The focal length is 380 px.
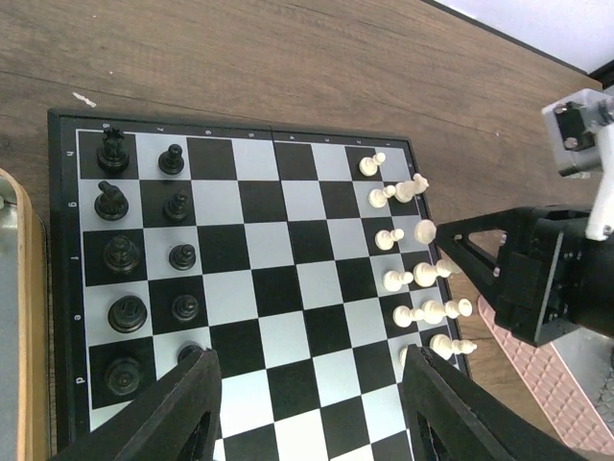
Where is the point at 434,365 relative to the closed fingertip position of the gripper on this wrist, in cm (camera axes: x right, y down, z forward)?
(2.6, -0.6, -1.4)

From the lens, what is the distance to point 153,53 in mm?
279

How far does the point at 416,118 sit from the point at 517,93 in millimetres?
207

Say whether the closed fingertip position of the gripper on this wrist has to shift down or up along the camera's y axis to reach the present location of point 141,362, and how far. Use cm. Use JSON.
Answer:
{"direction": "down", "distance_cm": 3.6}

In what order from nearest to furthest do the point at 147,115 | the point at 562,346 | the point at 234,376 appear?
the point at 234,376 → the point at 147,115 → the point at 562,346

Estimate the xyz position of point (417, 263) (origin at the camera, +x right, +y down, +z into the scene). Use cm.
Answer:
(8.9, 2.5, 31.3)

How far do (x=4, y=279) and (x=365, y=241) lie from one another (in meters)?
0.229

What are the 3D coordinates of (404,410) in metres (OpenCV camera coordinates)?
(0.067, 0.127, 0.269)

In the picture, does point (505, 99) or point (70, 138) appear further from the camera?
point (505, 99)

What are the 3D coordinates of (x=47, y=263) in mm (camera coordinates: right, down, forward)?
(-144, 16, 203)

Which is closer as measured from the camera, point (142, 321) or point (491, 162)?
point (142, 321)

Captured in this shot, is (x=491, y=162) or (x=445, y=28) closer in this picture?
(x=491, y=162)

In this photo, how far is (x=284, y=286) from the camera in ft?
0.837

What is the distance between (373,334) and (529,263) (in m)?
0.124

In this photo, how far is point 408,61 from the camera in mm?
412

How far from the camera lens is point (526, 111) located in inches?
19.44

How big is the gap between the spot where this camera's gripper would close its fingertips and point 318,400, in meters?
0.165

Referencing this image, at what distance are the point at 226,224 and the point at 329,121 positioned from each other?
0.147 meters

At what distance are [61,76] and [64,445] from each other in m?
0.220

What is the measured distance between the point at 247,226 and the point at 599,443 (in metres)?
0.354

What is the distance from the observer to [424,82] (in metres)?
0.414

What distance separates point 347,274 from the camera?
280 mm

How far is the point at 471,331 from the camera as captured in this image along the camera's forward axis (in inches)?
13.44

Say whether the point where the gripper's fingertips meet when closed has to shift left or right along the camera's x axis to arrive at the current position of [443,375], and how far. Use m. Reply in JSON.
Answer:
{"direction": "right", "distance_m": 0.027}

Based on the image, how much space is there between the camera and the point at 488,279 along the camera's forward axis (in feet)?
0.778

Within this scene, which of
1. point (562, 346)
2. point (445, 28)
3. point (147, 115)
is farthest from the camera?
point (445, 28)

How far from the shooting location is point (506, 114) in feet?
1.542
